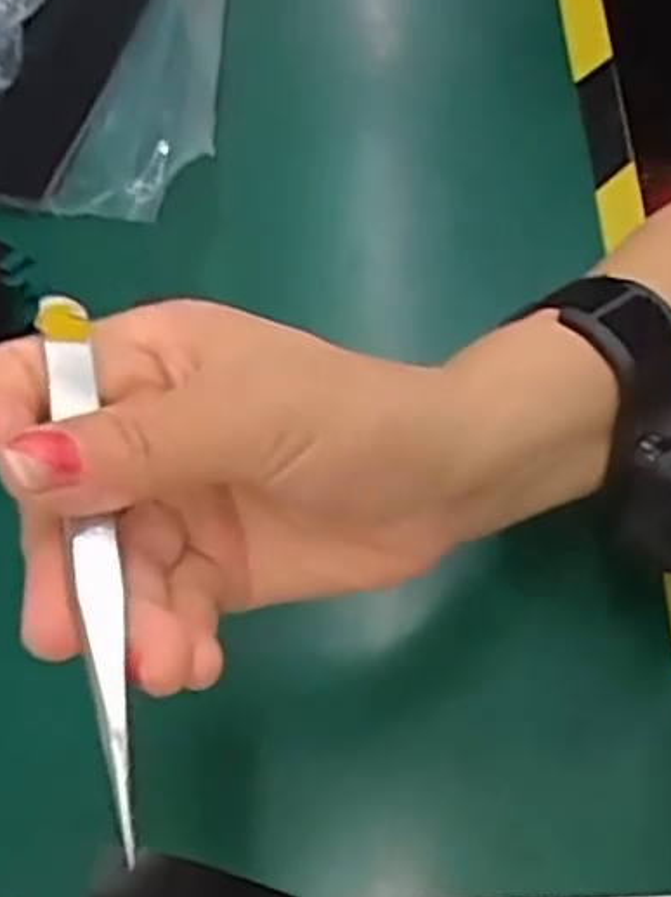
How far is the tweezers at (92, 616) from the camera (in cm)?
19.8
